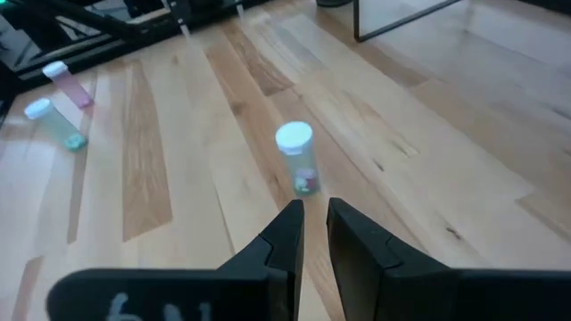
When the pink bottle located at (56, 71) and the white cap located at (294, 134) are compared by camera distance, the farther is the pink bottle.
